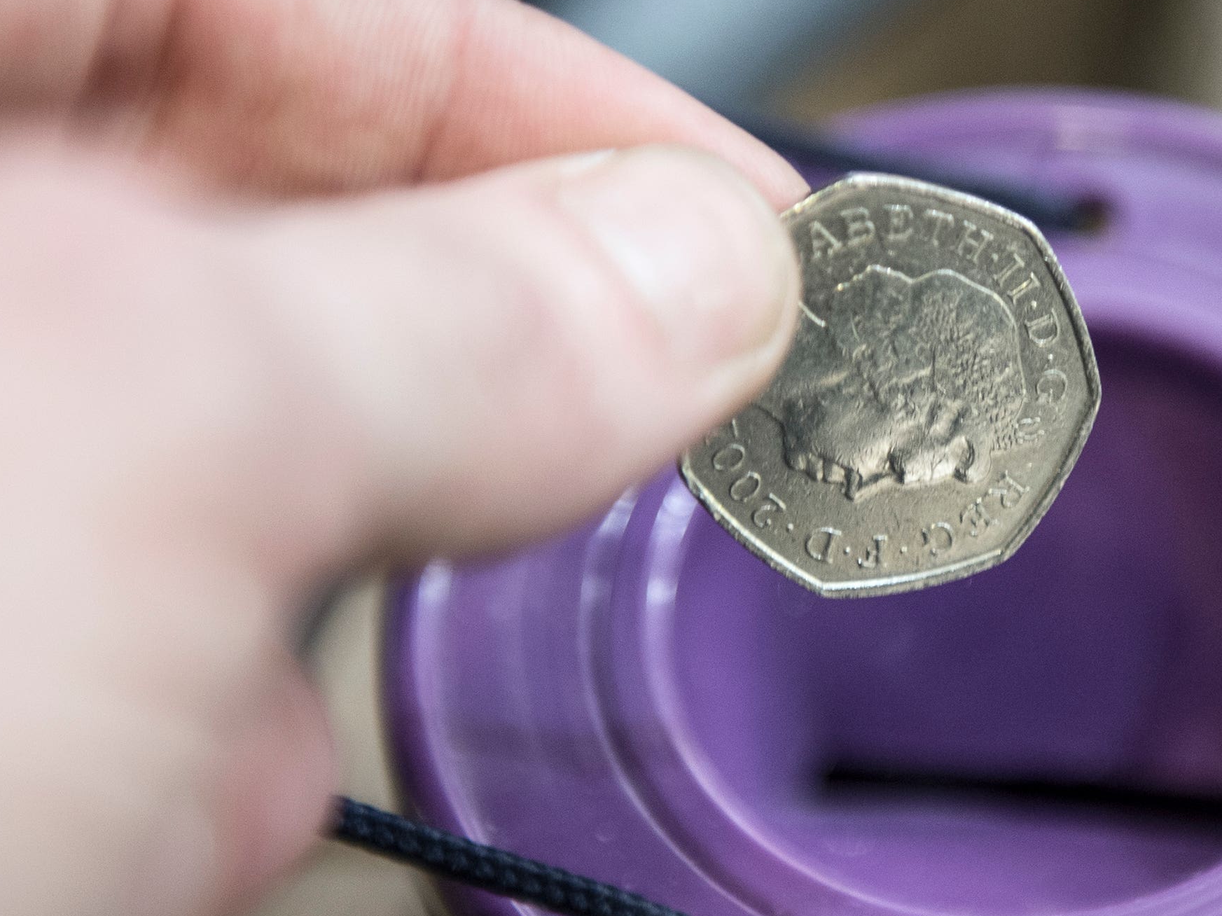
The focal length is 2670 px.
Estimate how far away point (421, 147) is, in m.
0.203
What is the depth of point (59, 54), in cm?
19.1
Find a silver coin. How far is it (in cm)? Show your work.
Pixel: (905, 397)
Edge pixels: (812, 585), (997, 208)
Size in the image = √((997 - 812)² + (585 - 208)²) = 420 px
Real size ≈ 2.9 cm
Depth = focal length × real size / size in the image = 2670 × 2.9 / 420 = 18.4 cm
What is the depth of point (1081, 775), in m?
0.225
